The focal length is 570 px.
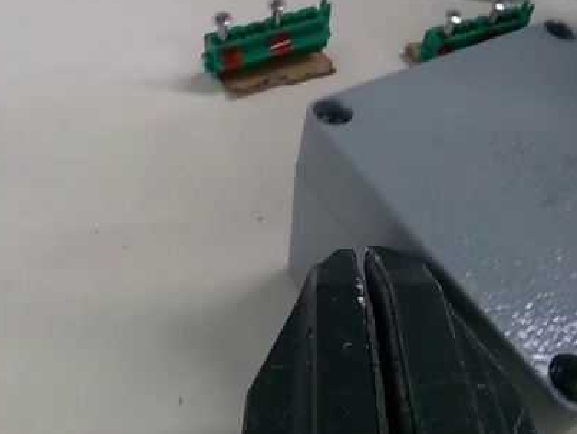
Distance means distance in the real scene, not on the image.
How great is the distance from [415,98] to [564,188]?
0.109 feet

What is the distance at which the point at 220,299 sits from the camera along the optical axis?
5.62 inches

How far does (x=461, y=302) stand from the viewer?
3.36 inches

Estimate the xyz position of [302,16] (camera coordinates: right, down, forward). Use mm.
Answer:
(5, -70, 197)

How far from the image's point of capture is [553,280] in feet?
0.288

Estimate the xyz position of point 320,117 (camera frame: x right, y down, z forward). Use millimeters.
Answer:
(6, -19, 109)

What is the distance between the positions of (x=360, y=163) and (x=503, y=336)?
3.8 centimetres

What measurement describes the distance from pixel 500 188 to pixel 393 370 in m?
0.047

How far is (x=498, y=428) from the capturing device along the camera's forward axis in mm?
60

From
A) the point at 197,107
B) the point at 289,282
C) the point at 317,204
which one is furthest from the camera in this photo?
the point at 197,107

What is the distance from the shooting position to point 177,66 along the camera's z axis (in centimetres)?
20.0

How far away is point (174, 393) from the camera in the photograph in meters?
0.127

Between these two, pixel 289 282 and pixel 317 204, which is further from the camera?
pixel 289 282

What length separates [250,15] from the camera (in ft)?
0.729

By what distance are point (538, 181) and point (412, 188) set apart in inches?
0.98

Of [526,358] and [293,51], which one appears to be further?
[293,51]

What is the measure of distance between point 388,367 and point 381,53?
16.6cm

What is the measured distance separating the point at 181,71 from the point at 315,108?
0.106 metres

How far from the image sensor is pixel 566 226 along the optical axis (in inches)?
3.76

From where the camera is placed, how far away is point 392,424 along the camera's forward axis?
63 mm

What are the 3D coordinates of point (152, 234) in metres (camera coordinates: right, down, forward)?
(-0.037, 0.005, 0.154)

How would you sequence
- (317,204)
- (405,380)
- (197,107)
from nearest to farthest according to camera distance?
(405,380)
(317,204)
(197,107)

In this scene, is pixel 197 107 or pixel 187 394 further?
pixel 197 107
